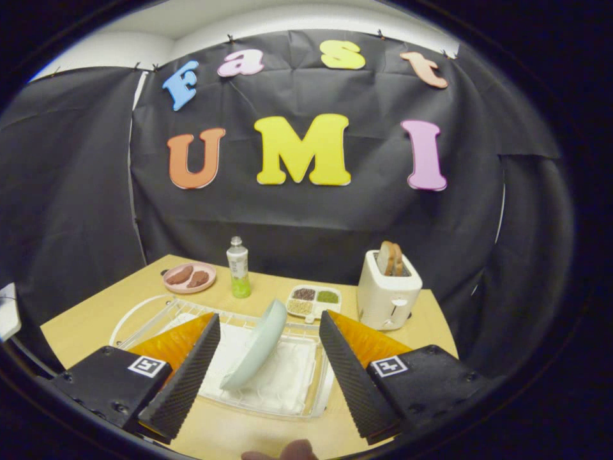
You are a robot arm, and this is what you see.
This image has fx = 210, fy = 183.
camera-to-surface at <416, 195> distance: 67.8 centimetres
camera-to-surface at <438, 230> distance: 70.0 centimetres
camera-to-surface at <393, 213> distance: 70.8 centimetres
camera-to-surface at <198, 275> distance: 64.8 centimetres
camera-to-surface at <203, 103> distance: 64.1 centimetres
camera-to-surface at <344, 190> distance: 70.9 centimetres
